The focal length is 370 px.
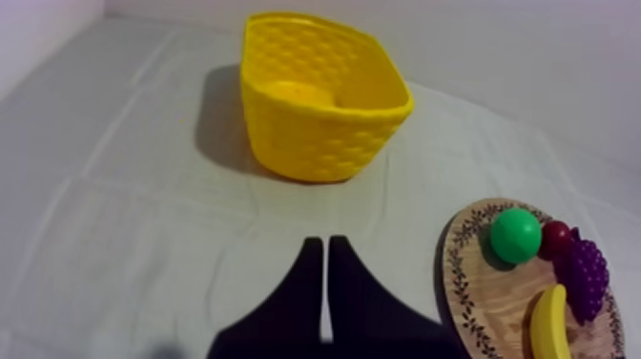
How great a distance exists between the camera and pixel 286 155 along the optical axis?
15.51 inches

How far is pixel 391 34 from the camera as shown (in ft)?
2.155

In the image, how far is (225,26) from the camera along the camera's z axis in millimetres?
663

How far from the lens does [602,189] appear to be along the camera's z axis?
2.211 ft

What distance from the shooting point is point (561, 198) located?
58.2 cm

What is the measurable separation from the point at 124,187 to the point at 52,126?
0.169m

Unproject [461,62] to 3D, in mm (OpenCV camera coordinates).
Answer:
(286, -243, 683)

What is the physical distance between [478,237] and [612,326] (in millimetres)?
264

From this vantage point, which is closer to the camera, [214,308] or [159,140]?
[214,308]

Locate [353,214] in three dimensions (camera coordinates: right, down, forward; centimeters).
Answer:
(3.8, 3.6, 42.0)

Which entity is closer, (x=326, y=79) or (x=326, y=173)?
(x=326, y=173)

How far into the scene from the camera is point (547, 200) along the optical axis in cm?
55.9

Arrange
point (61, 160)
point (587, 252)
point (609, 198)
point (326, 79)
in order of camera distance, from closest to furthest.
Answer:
point (61, 160), point (587, 252), point (326, 79), point (609, 198)

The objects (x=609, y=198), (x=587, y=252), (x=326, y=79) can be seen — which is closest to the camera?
(x=587, y=252)

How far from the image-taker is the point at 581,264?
1.308 ft

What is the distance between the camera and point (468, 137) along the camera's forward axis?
0.629m

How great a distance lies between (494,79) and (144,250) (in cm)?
71.7

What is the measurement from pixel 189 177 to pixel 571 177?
0.740 m

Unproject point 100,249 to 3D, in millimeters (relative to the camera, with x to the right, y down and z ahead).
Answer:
(-206, 63, 299)

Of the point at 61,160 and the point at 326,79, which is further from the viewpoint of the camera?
the point at 326,79

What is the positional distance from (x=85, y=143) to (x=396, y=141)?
439mm

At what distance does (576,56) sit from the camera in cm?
63.9

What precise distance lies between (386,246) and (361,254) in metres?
0.035
